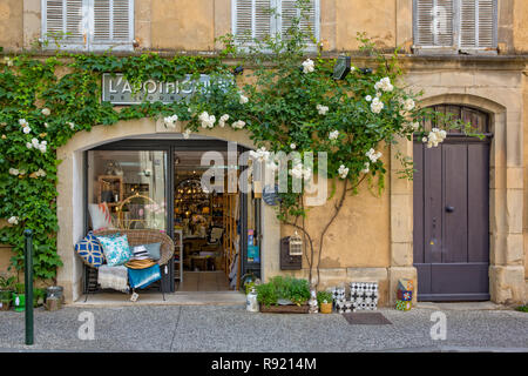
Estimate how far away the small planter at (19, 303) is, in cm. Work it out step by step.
Edges: (19, 293), (19, 311)
True span ≈ 24.5 cm
Apparent span = 311 − 293 = 18 px
Focal length ≈ 440 px
Depth = focal length × true span ÷ apparent span = 440 × 24.5 ÷ 18 = 598.9 cm
